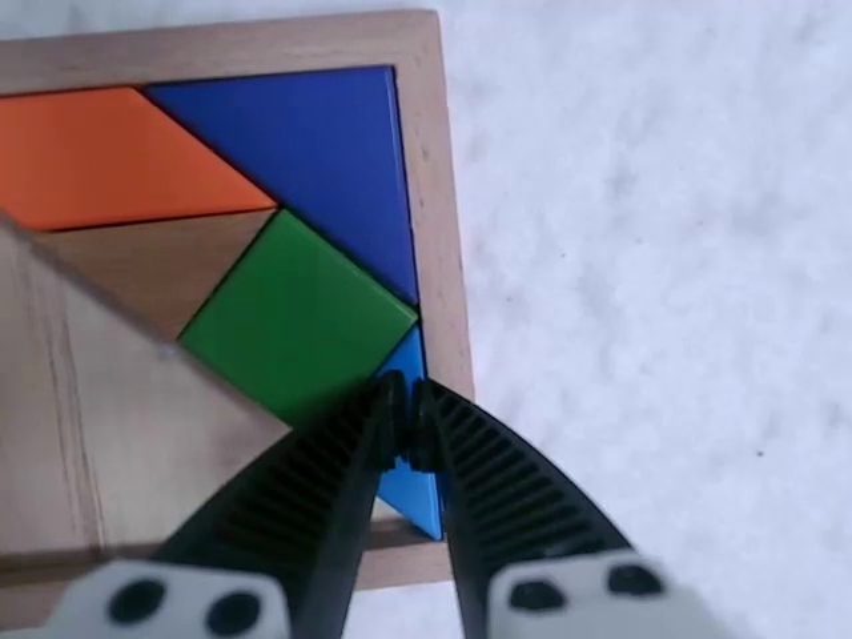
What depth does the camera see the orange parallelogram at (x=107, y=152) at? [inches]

About 4.8 in from the camera.

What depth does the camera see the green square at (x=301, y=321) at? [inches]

About 5.1 in from the camera.

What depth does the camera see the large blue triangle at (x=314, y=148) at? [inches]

About 4.9 in from the camera.

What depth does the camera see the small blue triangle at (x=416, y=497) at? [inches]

About 5.4 in from the camera.

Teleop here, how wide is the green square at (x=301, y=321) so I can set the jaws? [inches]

1.4 in, roughly.

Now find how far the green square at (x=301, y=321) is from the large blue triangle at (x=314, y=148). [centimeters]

Around 3.6 cm.

